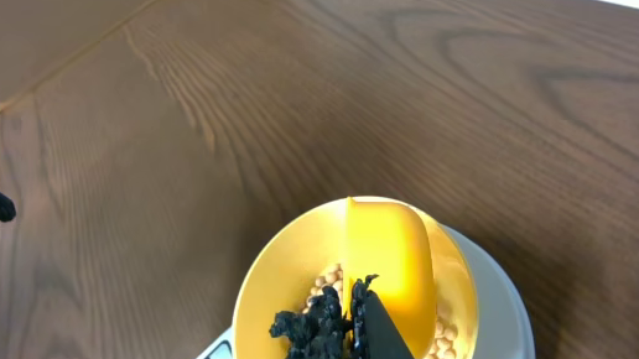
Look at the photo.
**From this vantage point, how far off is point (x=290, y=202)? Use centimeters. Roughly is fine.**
Point (x=290, y=202) sits about 35 centimeters away.

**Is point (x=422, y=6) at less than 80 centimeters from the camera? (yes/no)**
yes

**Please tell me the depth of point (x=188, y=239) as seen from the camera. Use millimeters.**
Maybe 372 millimeters.

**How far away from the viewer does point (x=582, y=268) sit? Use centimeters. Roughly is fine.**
It's 23 centimeters away.

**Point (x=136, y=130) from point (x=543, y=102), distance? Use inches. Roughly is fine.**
That's roughly 18 inches.

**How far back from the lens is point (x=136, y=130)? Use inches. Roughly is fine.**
21 inches or so.

